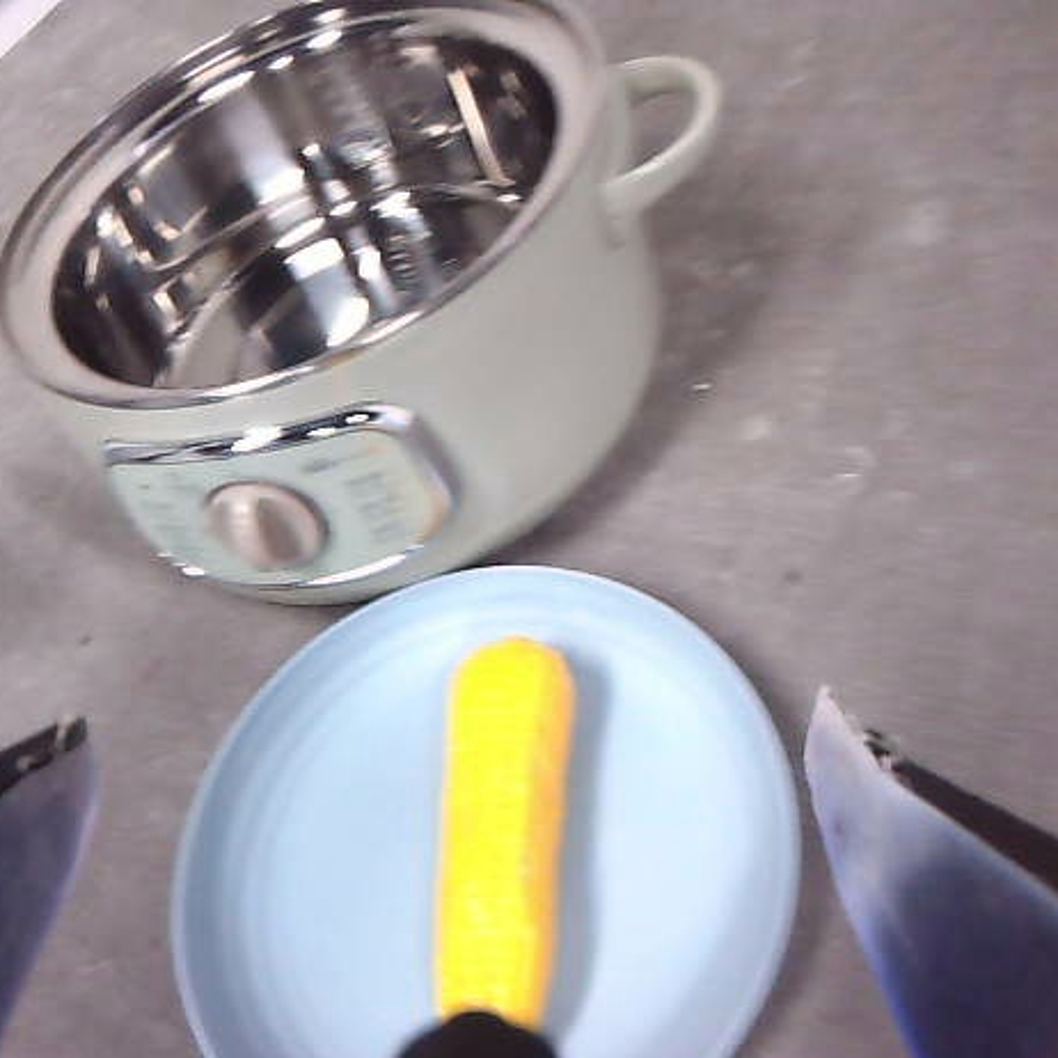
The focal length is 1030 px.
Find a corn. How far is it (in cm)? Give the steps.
Location: (511, 720)
Edges: (487, 1007), (517, 637)
Size in pixels = √((517 − 487)² + (1007 − 637)²) = 371 px
True size ≈ 11.4 cm
Distance from the camera = focal length × true size ÷ size in pixels = 1030 × 11.4 ÷ 371 = 31.6 cm
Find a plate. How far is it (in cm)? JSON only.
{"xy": [301, 894], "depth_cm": 34.9}
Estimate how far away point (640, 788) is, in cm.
33.6
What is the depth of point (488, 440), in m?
0.35
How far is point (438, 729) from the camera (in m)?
0.37
